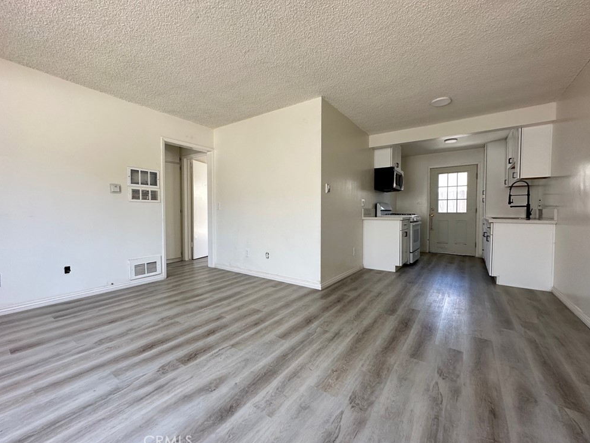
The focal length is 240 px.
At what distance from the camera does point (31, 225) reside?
2508 millimetres

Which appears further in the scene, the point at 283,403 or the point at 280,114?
the point at 280,114

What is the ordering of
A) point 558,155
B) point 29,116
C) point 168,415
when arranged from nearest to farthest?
point 168,415 < point 29,116 < point 558,155

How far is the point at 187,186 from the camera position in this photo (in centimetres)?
510

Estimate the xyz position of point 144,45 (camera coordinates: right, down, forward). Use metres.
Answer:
(-1.32, -1.54, 2.10)

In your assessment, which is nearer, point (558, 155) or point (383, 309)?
point (383, 309)

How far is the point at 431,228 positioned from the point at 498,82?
399cm

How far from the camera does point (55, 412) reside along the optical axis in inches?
48.1

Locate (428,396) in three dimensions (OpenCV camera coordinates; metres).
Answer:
(0.73, 0.96, 1.33)

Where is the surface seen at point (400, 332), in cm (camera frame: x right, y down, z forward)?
(89, 93, 204)

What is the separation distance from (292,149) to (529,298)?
11.1 feet

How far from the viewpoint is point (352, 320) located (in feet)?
7.44

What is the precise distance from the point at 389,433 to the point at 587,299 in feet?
8.13

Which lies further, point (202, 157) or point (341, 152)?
point (202, 157)

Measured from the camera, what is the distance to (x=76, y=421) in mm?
1166

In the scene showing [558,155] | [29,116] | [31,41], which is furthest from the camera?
[558,155]

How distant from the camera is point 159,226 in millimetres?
3588

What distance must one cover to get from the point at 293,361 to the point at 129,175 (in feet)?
10.3

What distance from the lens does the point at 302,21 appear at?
180 cm

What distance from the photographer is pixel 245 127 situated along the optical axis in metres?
3.88

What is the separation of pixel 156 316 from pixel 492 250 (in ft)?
14.0

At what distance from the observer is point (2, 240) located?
235 centimetres

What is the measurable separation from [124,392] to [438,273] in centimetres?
425
